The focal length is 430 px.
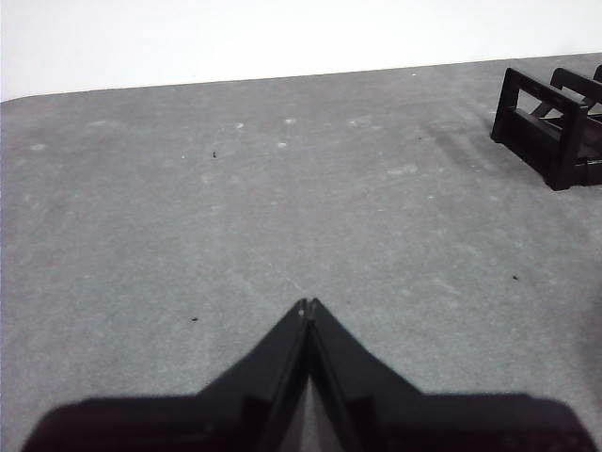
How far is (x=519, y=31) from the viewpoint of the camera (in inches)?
27.84

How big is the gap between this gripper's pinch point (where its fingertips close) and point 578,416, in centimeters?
17.1

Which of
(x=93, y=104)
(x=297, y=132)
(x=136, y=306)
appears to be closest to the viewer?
(x=136, y=306)

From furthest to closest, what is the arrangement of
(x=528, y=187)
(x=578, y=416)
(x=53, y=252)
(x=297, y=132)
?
(x=297, y=132) → (x=528, y=187) → (x=53, y=252) → (x=578, y=416)

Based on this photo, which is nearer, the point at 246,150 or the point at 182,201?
the point at 182,201

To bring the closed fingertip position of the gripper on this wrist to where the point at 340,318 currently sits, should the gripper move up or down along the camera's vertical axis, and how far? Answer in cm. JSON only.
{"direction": "down", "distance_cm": 3.1}

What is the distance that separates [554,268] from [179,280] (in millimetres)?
264

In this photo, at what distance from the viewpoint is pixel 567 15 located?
70.3 cm

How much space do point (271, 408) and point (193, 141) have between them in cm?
45.9

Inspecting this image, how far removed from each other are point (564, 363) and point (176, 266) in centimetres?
25.6

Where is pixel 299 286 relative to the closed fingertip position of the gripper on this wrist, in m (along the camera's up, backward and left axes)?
(-0.015, -0.161, 0.006)

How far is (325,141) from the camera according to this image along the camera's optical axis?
0.485m

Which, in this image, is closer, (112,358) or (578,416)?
(578,416)

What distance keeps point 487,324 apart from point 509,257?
0.072 m

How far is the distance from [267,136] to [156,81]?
27.8cm

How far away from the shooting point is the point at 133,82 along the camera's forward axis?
66.4 cm

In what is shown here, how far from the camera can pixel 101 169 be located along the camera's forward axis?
44.6 centimetres

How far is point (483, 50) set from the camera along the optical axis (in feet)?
2.349

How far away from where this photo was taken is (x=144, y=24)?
62.2 cm

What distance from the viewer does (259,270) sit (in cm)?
30.9

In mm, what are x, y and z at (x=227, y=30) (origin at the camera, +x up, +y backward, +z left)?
(293, -642, 121)

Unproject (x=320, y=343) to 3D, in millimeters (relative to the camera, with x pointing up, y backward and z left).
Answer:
(-27, -100, -3)

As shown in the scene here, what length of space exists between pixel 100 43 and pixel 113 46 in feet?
0.059

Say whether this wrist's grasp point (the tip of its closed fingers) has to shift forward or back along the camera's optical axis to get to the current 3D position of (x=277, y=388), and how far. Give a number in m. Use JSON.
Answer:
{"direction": "back", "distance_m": 0.052}

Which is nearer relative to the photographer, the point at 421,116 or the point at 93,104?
the point at 421,116

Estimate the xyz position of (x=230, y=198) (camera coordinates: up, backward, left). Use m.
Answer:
(0.026, -0.391, 0.071)

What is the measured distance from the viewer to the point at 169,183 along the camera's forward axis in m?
0.418
